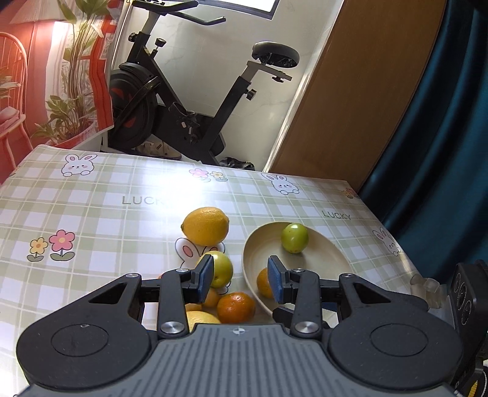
Is the width of the lemon at 206,226 shorter than 12 cm? Answer in JSON.
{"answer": true}

Looking at the frame, which way is the exercise bike at 195,134 from the small orange at 236,307, up or down? Answer in JSON.
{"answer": "up"}

Is the exercise bike at 195,134 supposed to come closer to the camera or go farther from the camera to get to the green apple at 222,265? Answer in JSON.
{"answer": "closer"}

Direction in the image for moving the green apple at 222,265 to the exercise bike at 195,134? Answer up or down. Answer in JSON.
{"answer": "up"}

How must the small orange at 236,307 translate in the camera frame (left/right, up/down, forward/back) to arrive where the lemon at 206,226 is? [centimetres] Roughly is fine. Use signs: + is right and down and forward. Answer in JSON.
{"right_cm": -4, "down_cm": -8, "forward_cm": 7}

